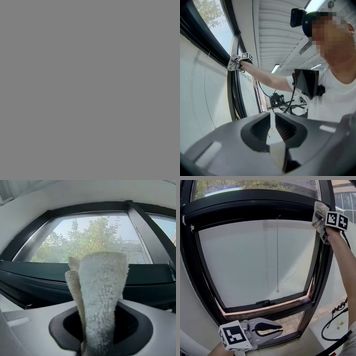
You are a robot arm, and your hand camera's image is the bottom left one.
viewer distance to the spot at pixel (41,292) = 6.0 inches
camera range to the spot at pixel (164,265) = 4.8 inches
camera depth of the spot at pixel (56,207) = 31.6 inches
closer: the spot at pixel (90,312) or the spot at pixel (120,209) = the spot at pixel (90,312)
depth at the spot at pixel (122,212) = 23.0 inches
the spot at pixel (89,319) depth = 3.1 inches
distance from the spot at pixel (89,319) to the spot at pixel (56,207) = 45.8 inches
